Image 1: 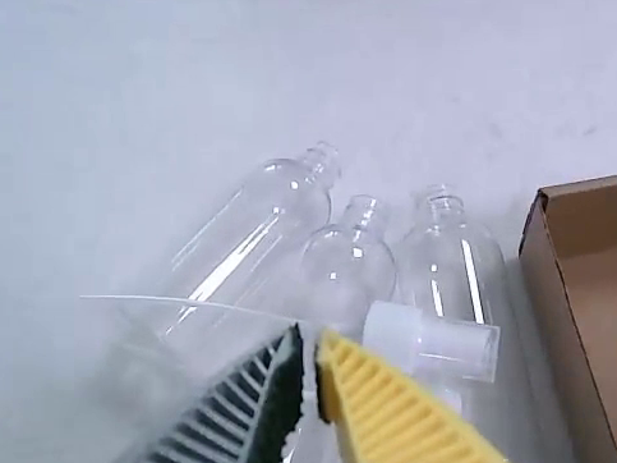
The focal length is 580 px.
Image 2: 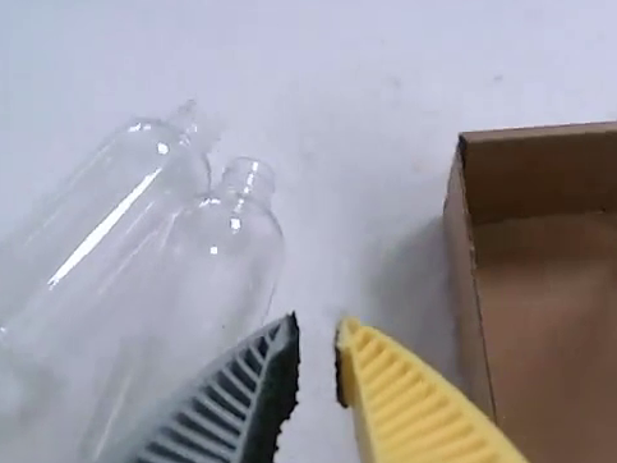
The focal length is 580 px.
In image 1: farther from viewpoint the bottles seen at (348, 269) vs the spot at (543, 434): the bottles seen at (348, 269)
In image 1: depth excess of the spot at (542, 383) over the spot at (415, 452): 12.7 cm
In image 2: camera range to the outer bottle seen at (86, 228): 25.7 cm
